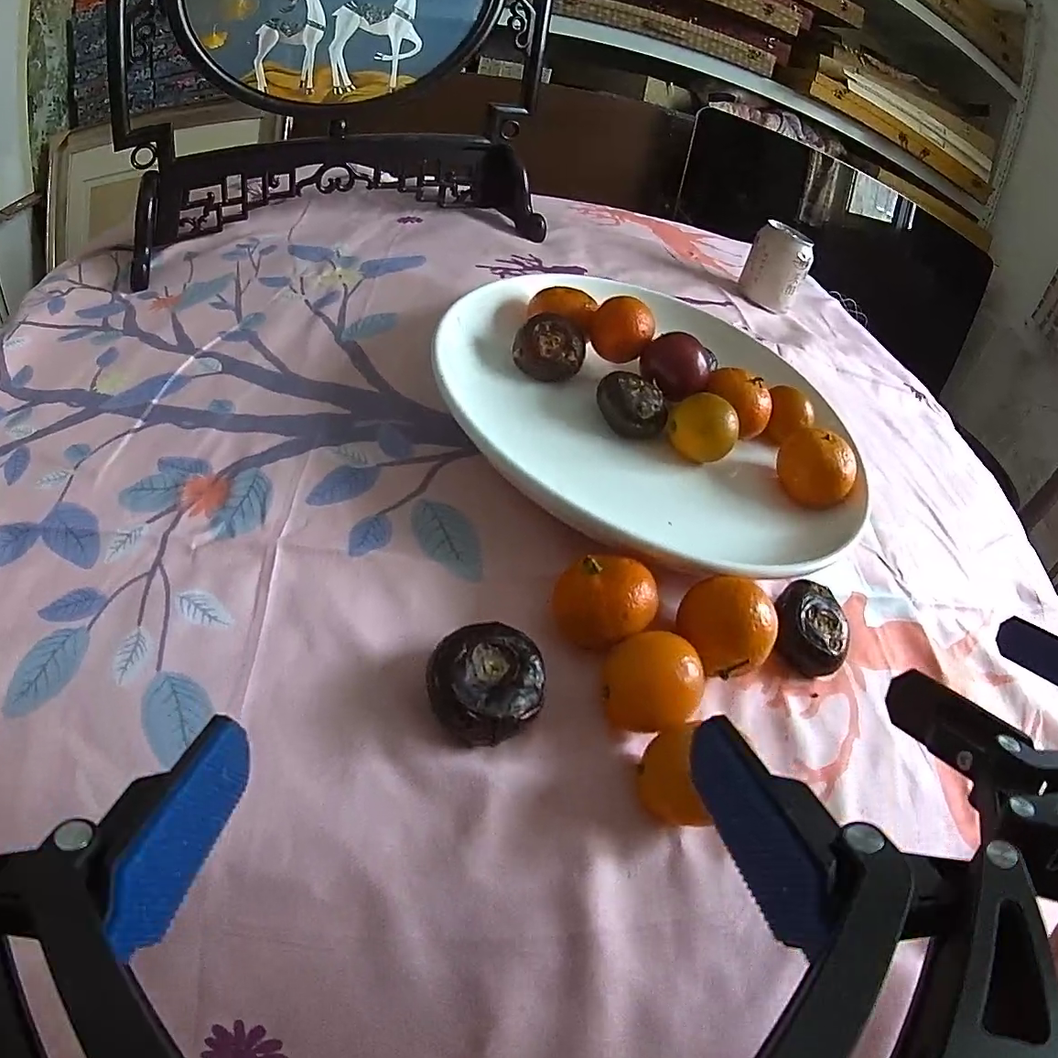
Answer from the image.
Operator: If someone blew on the white plate at [728, 514] from the side facing away from the middle of the photo, which way would it drift in the image, left or right?
Robot: Left.
Operator: With columns numbered from the left edge, is the column shift that would bring the white plate at [728, 514] to the centre positive or negative?
Robot: Negative.
Operator: For someone opposite the camera, to bring the orange at [652, 688] closer to the dark brown wrinkled fruit at [484, 675], should I say move it to your left or right?
Robot: Right.
Operator: Ranking the objects by how close they appear to the image's bottom edge, closest first, does the wrinkled dark purple fruit at [545, 345] rank above the dark brown wrinkled fruit at [484, 675]?
Robot: No.
Operator: To help a person at the camera spot the orange at [652, 688], should I tell them it's right or left of the dark brown wrinkled fruit at [484, 675]?
Robot: Right.
